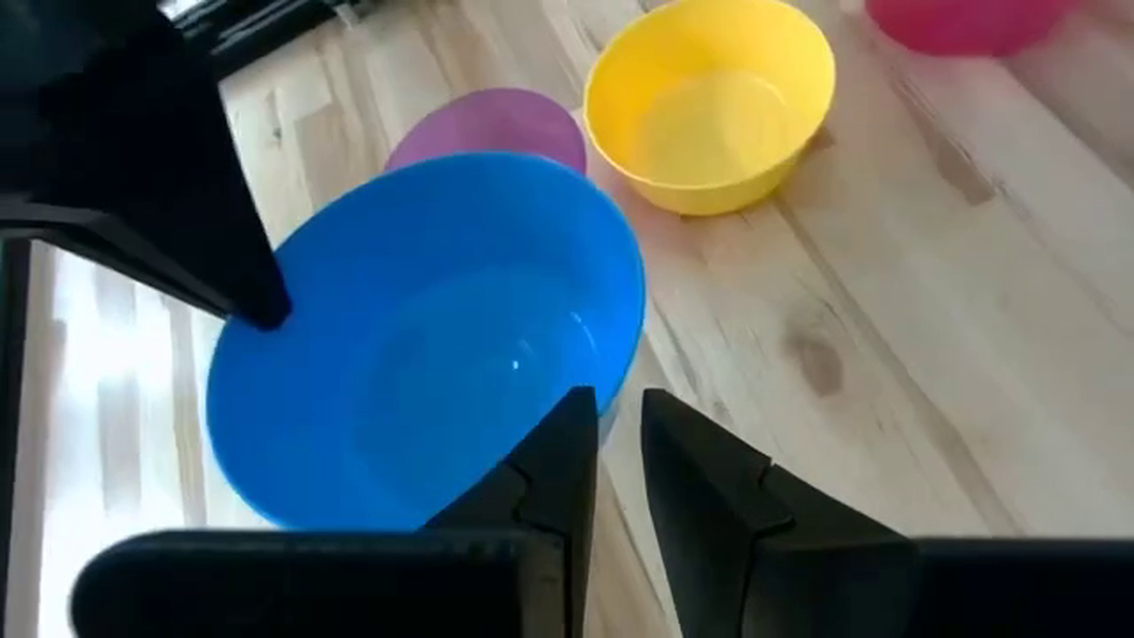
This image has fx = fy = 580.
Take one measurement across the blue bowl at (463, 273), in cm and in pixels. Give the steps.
Physical size ≈ 11.6 cm
Edge pixels: (219, 461), (619, 214)
Size in the image = √((619 − 219)² + (461 − 214)²) = 470 px
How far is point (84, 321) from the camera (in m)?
0.414
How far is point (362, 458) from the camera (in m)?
0.169
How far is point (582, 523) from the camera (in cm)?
7.4
